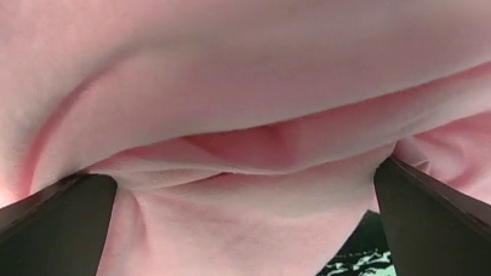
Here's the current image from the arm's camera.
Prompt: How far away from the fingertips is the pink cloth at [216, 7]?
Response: I estimate 5.4 cm.

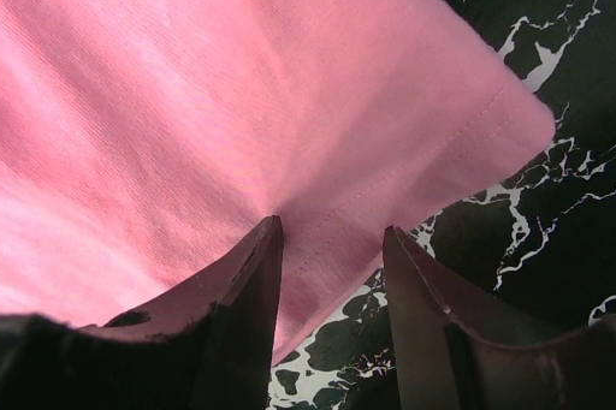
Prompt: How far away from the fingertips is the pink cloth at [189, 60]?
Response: I estimate 6.6 cm.

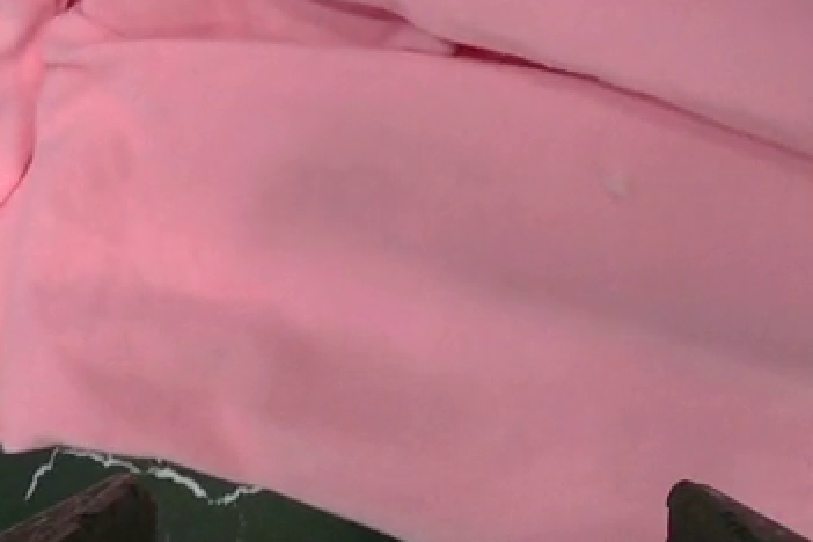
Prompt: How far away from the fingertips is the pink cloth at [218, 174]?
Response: I estimate 10.5 cm.

